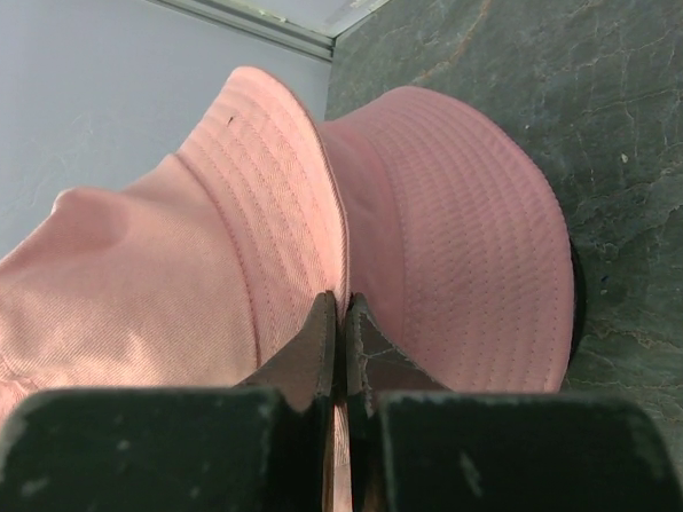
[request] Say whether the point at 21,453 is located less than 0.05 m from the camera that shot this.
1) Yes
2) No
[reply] 1)
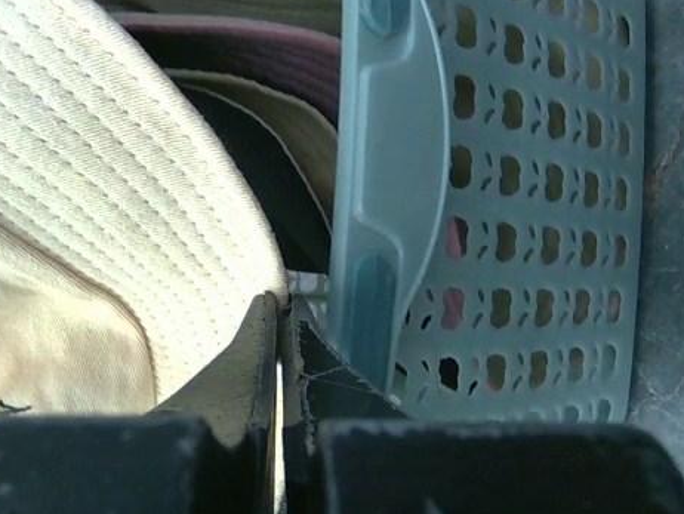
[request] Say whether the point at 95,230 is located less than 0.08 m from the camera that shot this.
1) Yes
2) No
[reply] 2)
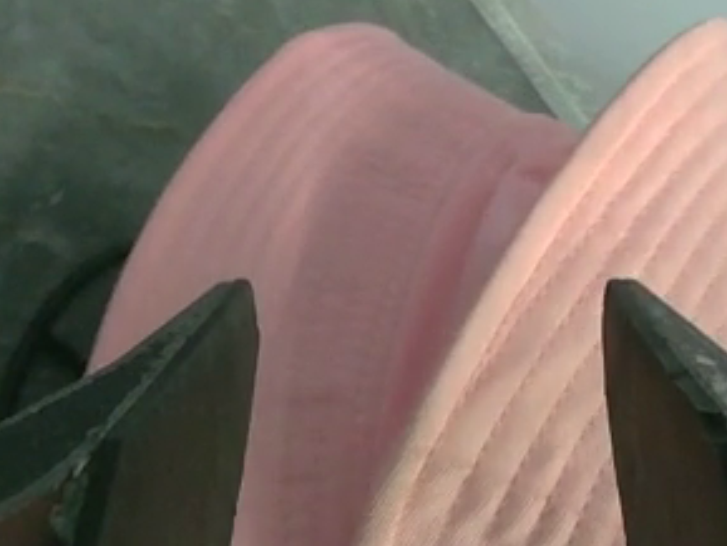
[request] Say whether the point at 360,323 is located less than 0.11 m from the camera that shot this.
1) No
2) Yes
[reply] 1)
